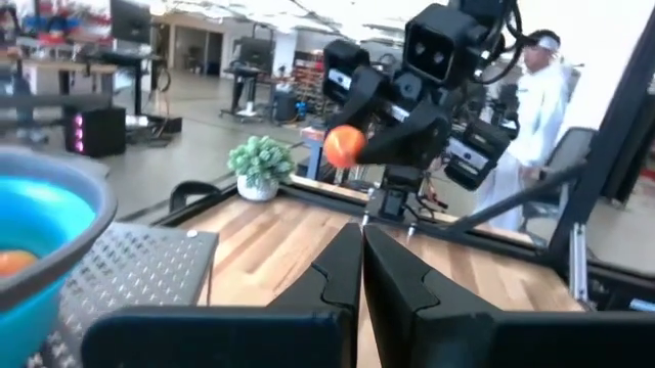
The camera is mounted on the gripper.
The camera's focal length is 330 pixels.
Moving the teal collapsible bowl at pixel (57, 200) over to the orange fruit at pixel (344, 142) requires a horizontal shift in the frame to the right.
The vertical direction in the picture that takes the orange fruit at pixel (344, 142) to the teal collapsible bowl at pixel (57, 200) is down.
